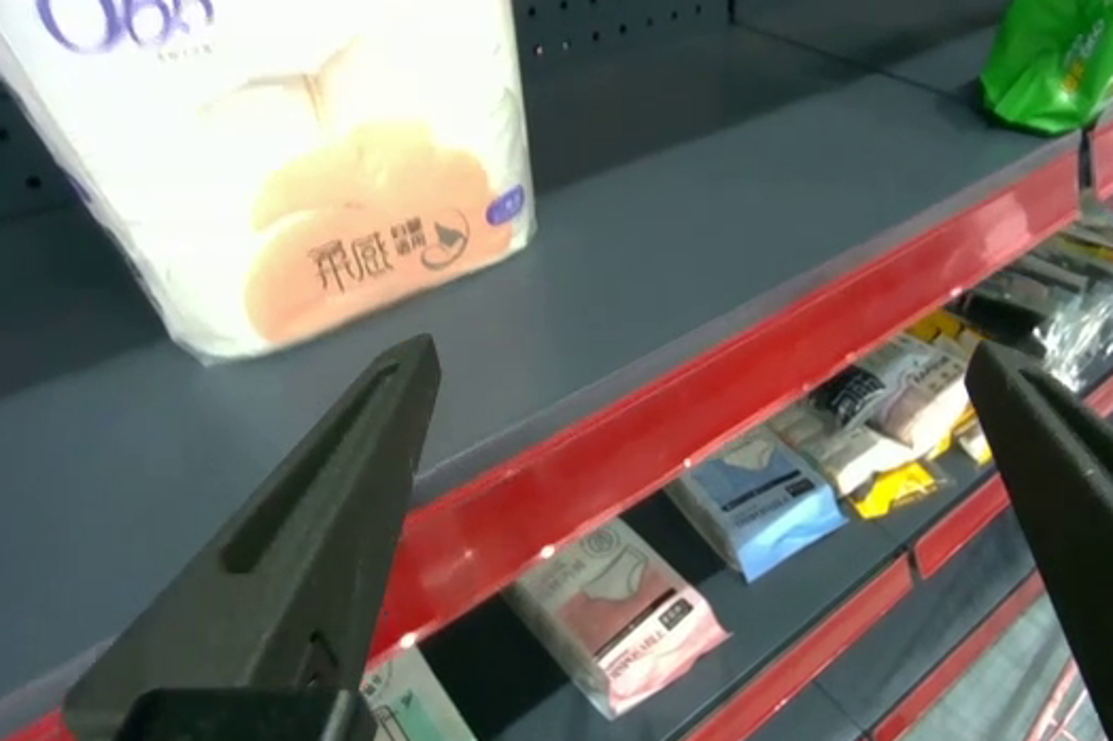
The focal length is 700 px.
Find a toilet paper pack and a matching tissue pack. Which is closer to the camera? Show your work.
Toilet paper pack: pixel (281, 134), depth ≈ 23.6 cm
Matching tissue pack: pixel (752, 497), depth ≈ 67.5 cm
Compare the depths: 23.6 < 67.5
Closer: toilet paper pack
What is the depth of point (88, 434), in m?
0.257
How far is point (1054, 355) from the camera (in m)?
0.812
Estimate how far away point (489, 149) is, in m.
0.286
